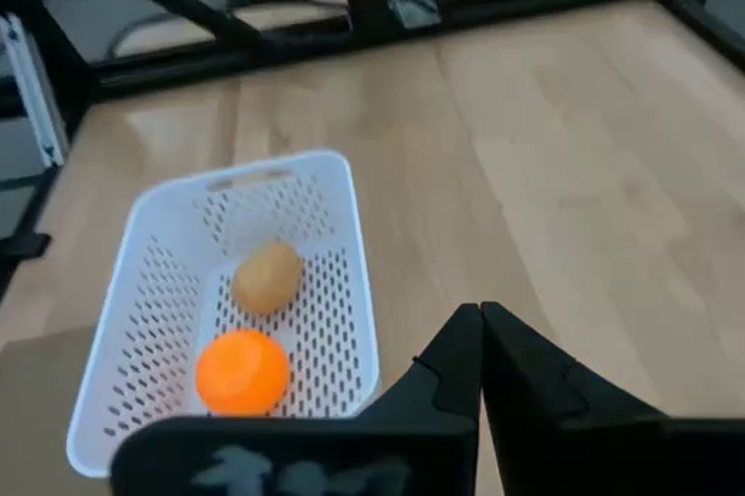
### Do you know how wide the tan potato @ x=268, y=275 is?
Close to 5.1 centimeters.

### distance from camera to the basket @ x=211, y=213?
34.0 centimeters or so.

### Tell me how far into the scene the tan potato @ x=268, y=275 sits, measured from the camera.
I'd estimate 31.9 centimeters.

